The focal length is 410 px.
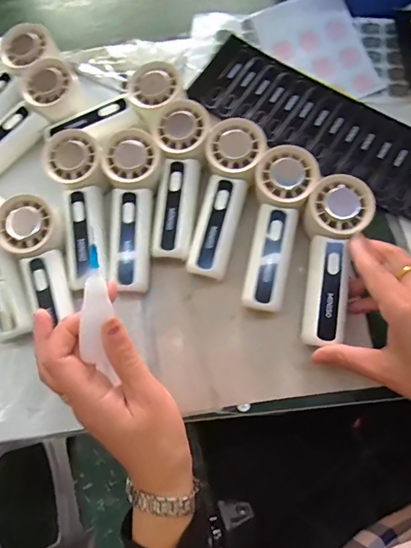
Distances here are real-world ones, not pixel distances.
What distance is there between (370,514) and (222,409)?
0.184 m

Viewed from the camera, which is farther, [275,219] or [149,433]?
[275,219]

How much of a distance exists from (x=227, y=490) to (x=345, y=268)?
0.882ft

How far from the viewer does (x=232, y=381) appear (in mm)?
383

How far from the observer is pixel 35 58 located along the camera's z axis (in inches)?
17.65

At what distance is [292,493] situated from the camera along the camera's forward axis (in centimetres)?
43.3

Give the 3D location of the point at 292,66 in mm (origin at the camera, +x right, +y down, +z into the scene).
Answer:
(105, -249, 491)

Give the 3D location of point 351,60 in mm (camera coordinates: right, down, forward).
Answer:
(170, -248, 477)

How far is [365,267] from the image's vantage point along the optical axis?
347 mm

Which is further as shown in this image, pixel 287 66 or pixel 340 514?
pixel 287 66

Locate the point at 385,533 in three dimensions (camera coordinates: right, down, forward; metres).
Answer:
(0.147, 0.211, 0.333)

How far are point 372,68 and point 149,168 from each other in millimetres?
298

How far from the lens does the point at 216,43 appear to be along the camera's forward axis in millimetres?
499

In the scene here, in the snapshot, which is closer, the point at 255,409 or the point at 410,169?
the point at 255,409

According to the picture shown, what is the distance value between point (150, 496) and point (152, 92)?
371 mm

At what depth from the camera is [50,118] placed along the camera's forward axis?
17.60 inches

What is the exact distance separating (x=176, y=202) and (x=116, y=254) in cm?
7.7

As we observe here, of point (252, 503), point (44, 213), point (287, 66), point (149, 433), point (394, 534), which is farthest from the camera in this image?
point (287, 66)

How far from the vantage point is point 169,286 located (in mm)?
406

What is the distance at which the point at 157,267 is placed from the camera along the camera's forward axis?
0.412 metres

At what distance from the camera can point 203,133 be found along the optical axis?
40.2 cm

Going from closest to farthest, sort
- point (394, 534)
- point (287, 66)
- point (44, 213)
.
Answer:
point (394, 534)
point (44, 213)
point (287, 66)

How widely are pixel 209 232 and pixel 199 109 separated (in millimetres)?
127
